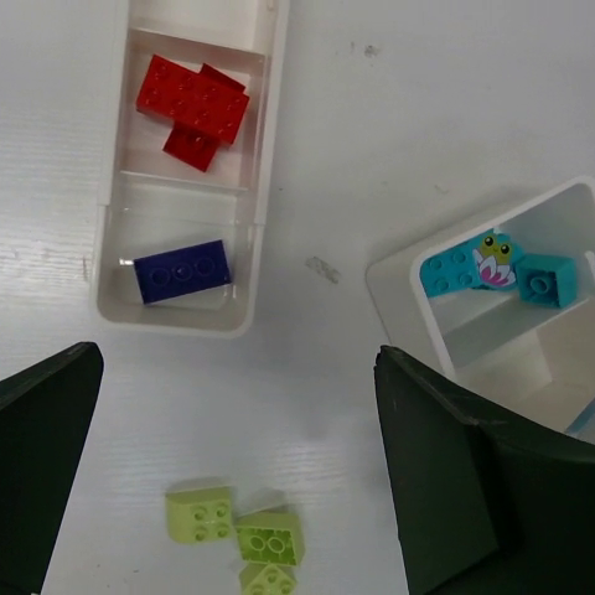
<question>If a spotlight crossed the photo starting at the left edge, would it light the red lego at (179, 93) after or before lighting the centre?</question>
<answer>before</answer>
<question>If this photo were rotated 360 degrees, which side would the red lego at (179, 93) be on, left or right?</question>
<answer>left</answer>
